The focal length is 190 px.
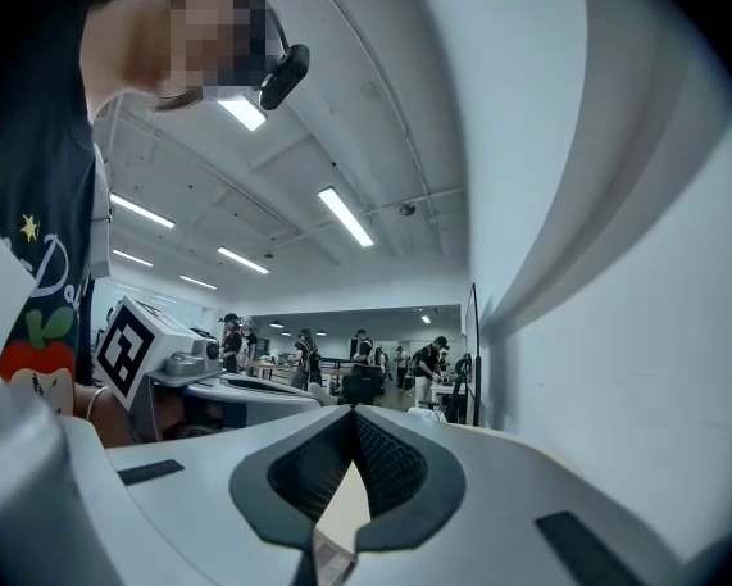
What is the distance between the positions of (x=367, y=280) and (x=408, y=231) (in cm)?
143.9

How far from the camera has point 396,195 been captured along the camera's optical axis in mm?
2608

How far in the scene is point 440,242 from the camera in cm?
352.0

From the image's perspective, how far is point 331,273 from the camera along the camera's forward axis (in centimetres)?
476.7

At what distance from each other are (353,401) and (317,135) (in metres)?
3.06

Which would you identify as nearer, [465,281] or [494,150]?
[494,150]

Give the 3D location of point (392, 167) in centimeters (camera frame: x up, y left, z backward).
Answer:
(157.0, -34.6, -220.6)

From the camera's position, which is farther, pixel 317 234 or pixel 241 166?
pixel 317 234

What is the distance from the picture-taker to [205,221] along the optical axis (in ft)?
11.15

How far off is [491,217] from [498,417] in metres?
1.81

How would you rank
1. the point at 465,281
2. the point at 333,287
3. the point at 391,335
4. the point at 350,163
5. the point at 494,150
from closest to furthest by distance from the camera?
1. the point at 494,150
2. the point at 350,163
3. the point at 465,281
4. the point at 333,287
5. the point at 391,335

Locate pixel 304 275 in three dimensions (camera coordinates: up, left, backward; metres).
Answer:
(0.502, 1.671, -5.110)

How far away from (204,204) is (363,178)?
3175mm

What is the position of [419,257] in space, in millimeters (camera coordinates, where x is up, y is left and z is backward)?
(753, -1121, -3962)

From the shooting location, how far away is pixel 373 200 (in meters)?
2.66

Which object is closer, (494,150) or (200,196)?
(494,150)

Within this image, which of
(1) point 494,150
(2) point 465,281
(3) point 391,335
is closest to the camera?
(1) point 494,150

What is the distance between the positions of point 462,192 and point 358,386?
2.75 meters

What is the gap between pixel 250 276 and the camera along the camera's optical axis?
5.63m

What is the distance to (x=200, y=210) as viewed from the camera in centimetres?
308.1

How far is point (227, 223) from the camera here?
140.34 inches

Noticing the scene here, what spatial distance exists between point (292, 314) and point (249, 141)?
402.8cm

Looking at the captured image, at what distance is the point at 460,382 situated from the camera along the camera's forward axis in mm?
1652
